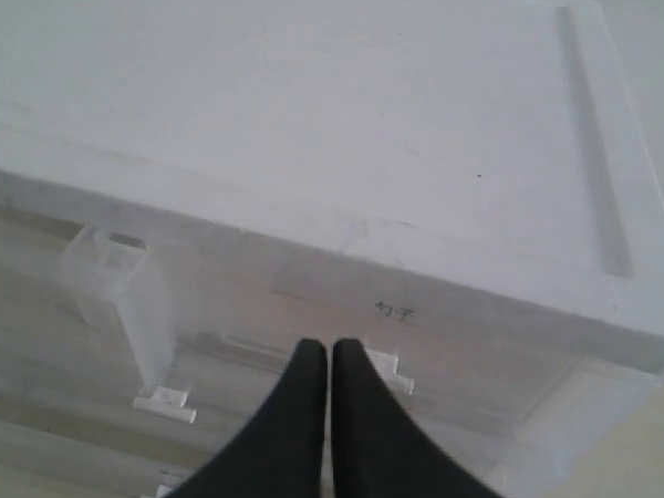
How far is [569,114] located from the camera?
0.698 feet

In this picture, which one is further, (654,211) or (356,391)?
(654,211)

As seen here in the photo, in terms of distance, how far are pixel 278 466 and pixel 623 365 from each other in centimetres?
12.3

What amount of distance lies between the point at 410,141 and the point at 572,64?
0.102 m

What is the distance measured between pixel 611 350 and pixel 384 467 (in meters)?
0.107

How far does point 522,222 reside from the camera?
16.9cm

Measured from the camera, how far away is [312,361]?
0.104m

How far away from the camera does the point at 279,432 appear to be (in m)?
0.080

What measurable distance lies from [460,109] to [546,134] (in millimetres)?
33

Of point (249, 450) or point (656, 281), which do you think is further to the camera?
point (656, 281)

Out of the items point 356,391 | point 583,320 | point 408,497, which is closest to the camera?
point 408,497

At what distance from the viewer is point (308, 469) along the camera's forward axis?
7.1 cm

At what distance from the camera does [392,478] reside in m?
0.068

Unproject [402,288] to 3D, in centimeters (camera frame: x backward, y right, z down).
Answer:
(-15.4, 2.0, 1.1)

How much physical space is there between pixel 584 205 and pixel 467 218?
0.041m

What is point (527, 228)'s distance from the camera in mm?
167

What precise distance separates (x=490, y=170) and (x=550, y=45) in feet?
0.353

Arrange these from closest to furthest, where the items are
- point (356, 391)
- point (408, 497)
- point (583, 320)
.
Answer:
point (408, 497) < point (356, 391) < point (583, 320)

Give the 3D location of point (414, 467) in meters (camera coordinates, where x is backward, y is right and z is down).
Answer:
(-0.071, 0.011, 0.028)

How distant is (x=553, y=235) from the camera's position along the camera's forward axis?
0.166 meters

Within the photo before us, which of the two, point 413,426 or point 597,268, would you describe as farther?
point 597,268

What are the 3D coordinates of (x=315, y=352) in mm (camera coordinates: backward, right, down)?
(-109, -3, 20)

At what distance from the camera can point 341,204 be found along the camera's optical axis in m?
0.167
